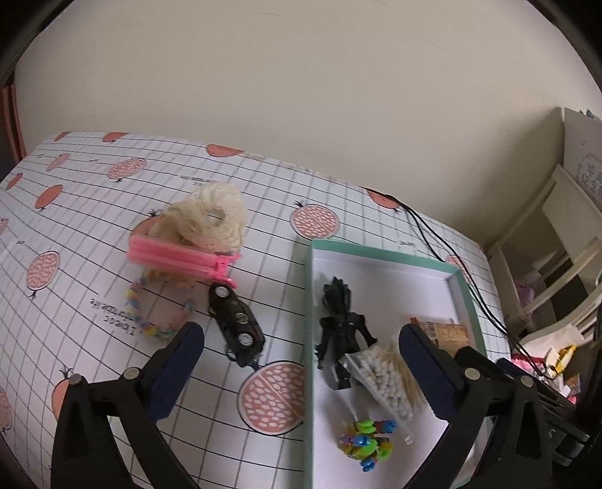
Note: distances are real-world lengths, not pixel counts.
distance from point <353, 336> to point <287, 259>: 11 cm
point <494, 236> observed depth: 42 cm
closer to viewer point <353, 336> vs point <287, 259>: point <353, 336>
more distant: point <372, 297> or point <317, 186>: point <317, 186>
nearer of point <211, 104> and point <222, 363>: point <222, 363>
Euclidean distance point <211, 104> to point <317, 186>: 26 cm
